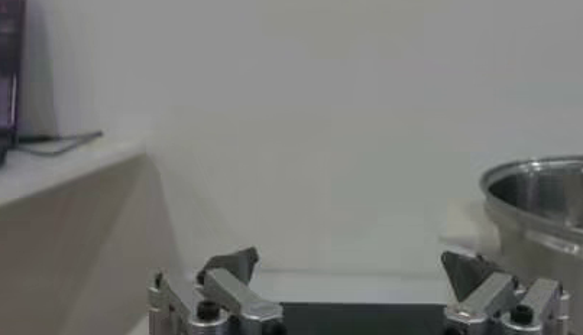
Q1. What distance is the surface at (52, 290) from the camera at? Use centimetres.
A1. Approximately 85.7 cm.

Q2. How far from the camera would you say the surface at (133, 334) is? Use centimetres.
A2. The depth is 61.6 cm.

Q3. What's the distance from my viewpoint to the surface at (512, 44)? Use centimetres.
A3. Depth: 61.4 cm.

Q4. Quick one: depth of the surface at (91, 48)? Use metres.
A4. Somewhere near 0.797 m.

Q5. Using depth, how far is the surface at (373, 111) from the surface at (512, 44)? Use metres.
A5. ~0.212 m

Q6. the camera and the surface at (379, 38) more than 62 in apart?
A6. No.

